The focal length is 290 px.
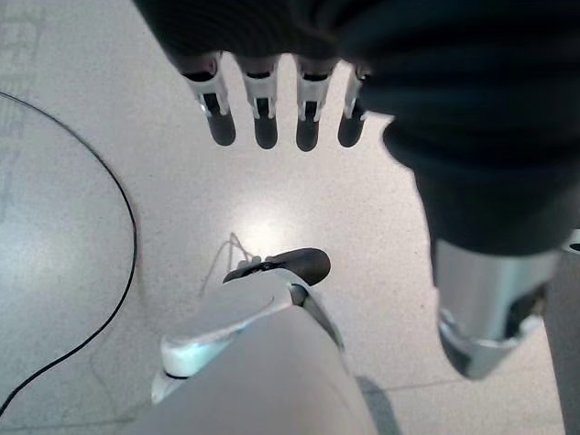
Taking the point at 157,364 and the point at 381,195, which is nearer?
the point at 157,364

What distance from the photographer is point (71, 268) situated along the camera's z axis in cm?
45.1

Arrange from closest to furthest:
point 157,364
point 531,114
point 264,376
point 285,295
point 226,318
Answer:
point 531,114, point 264,376, point 226,318, point 285,295, point 157,364

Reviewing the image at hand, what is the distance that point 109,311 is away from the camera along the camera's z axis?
17.46 inches

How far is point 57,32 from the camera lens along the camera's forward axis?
54.7 centimetres

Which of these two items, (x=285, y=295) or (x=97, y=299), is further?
(x=97, y=299)

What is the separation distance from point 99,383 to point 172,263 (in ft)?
0.660

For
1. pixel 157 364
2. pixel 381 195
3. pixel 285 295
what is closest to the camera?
pixel 285 295

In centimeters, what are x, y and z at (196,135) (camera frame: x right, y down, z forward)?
(-16.6, -14.6, 52.5)

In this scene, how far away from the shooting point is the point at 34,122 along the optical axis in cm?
49.5

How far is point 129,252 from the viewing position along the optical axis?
1.525 feet

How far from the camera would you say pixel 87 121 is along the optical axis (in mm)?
509

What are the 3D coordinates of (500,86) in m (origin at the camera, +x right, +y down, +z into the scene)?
(0.030, -0.018, 0.041)

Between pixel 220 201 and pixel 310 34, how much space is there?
1.478 ft

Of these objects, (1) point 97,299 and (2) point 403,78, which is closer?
(2) point 403,78

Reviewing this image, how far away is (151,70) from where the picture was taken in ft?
1.791

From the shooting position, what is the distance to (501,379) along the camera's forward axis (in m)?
0.460

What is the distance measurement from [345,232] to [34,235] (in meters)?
0.500

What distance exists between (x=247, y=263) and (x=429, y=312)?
321 millimetres

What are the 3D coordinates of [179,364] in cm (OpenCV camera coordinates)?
(-5.1, 6.8, 12.9)

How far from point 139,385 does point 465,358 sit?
49.6 centimetres

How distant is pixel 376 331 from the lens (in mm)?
465

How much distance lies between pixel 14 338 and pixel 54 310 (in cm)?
6.6
